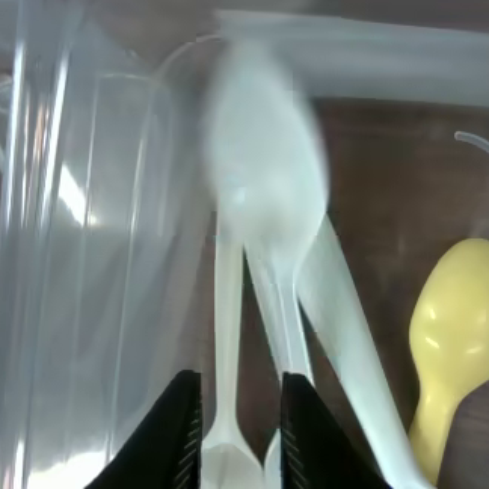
Relative to where the jaws point in the wrist view, the blurred spoon at 266,150 is 2 cm up.
The left/right displacement of the blurred spoon at 266,150 relative to the tool tip is 1 cm right.
